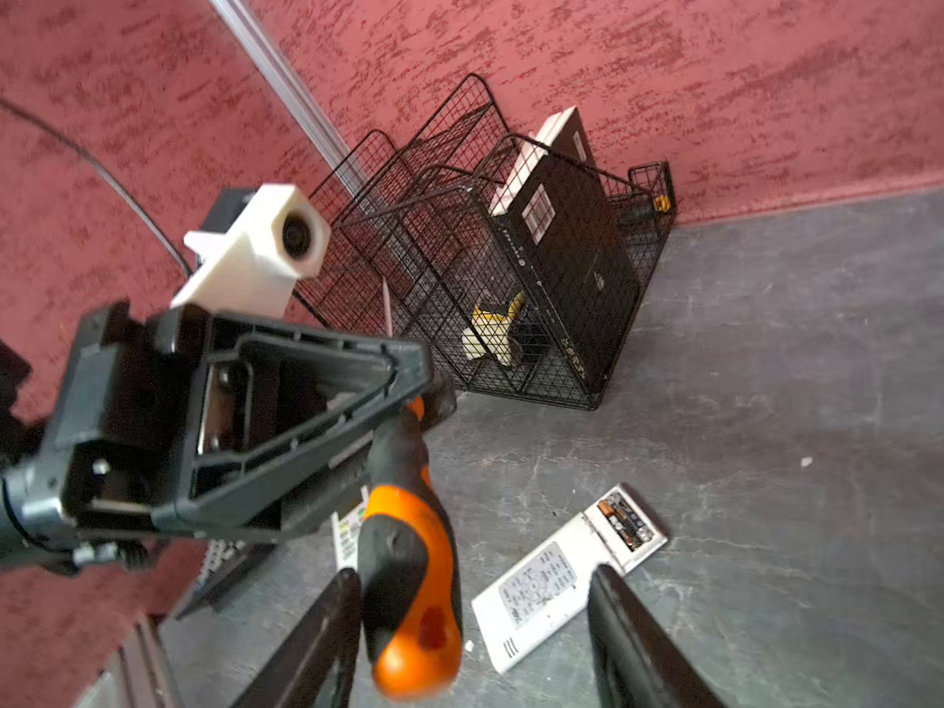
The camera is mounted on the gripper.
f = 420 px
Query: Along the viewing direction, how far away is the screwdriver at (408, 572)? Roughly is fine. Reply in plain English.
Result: Relative to the camera, the screwdriver at (408, 572) sits at a depth of 94 millimetres.
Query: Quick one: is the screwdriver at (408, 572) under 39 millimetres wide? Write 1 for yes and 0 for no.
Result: 1
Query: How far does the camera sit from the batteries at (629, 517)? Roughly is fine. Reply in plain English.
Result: The batteries at (629, 517) sit 322 millimetres from the camera.
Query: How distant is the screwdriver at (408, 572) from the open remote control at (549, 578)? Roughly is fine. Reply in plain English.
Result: The estimated distance from the screwdriver at (408, 572) to the open remote control at (549, 578) is 265 millimetres.
